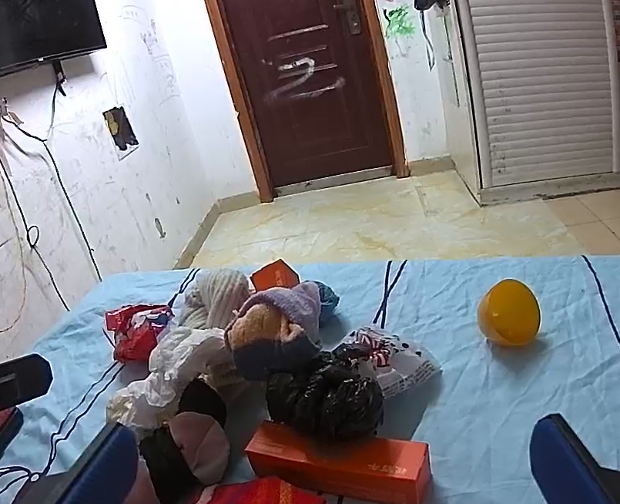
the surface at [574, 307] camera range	11.8 in.
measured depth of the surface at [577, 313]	11.6 in.
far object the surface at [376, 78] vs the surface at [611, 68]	The surface at [376, 78].
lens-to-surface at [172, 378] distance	9.4 in.
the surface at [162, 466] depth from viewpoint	8.7 in.
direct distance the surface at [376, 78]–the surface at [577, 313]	98.0 in.
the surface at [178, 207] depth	93.1 in.
